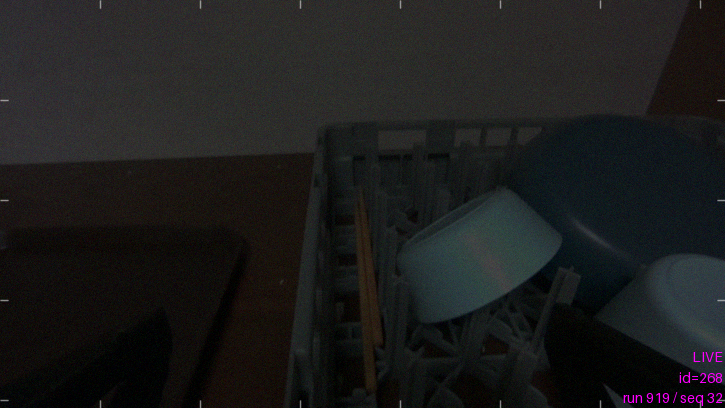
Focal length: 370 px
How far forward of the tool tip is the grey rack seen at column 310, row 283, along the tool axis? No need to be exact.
Approx. 98 mm
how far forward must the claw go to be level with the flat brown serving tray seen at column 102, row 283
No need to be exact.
Approx. 211 mm
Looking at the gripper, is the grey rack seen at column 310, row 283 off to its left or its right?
Left
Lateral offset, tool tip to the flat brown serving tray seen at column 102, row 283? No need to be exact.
Left 247 mm
